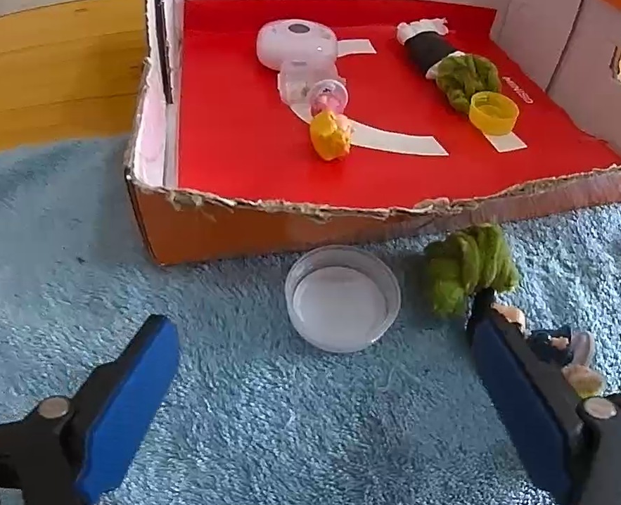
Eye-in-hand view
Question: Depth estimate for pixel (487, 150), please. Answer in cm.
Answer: It's roughly 22.1 cm from the lens.

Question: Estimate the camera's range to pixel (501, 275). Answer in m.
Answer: 0.155 m, roughly.

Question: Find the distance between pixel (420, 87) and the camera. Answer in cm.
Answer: Looks like 25.9 cm.

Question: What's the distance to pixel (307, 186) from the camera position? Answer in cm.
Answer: About 18.9 cm.

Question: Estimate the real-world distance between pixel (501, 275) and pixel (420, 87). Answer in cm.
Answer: Roughly 15.6 cm in a straight line.

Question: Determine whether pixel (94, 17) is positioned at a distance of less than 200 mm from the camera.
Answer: no

